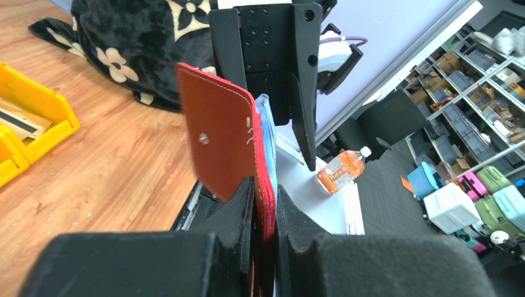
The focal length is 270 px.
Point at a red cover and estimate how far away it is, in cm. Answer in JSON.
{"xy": [223, 119], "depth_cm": 16.3}
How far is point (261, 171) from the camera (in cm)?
11.9
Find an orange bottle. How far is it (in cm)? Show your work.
Position in the image: (343, 169)
Opposite edges: (322, 185), (369, 149)
Span in the image = √((369 − 322)² + (185 − 149)²) = 59 px
Real span ≈ 20.1 cm
Distance from the camera = focal length × real span ÷ span in the image = 270 × 20.1 ÷ 59 = 92.0 cm
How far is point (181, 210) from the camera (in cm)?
58.1
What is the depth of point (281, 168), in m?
0.894
